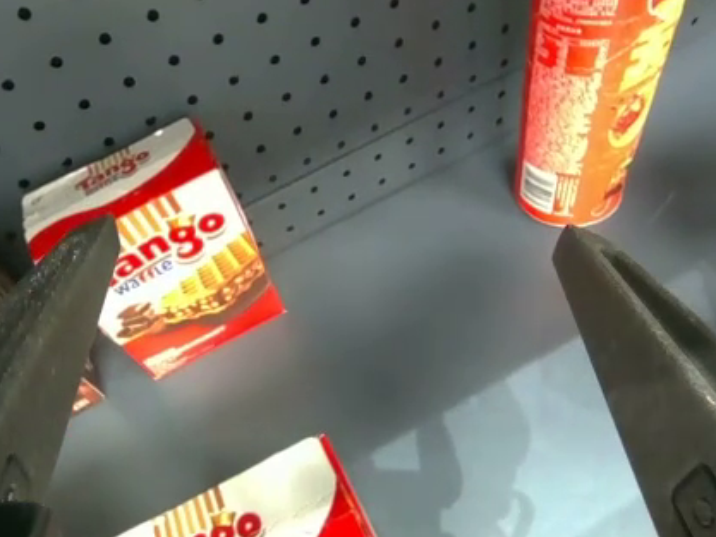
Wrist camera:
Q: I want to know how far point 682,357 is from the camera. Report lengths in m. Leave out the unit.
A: 0.087
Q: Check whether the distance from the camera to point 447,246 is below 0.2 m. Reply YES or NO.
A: NO
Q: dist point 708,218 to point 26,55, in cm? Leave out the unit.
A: 39.7
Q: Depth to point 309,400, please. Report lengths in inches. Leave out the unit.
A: 13.3
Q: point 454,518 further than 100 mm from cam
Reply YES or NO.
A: YES
